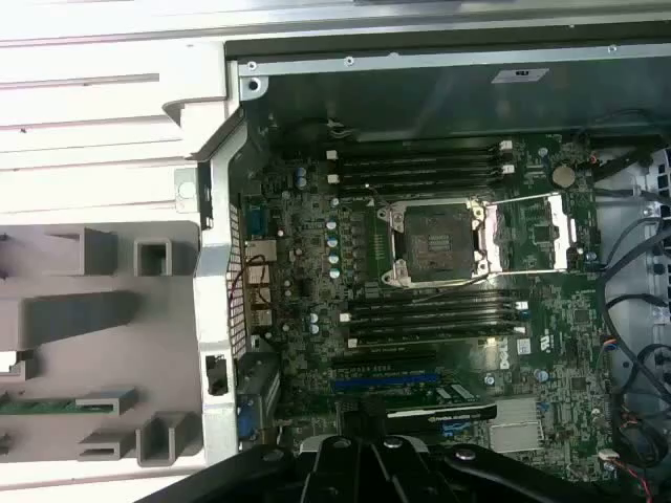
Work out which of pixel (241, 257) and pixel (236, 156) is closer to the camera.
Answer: Pixel (236, 156)
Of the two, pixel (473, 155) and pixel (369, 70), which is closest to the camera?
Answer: Pixel (369, 70)
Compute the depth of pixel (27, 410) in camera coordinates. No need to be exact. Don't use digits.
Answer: Thirteen inches
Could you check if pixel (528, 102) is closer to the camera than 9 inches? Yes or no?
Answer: No
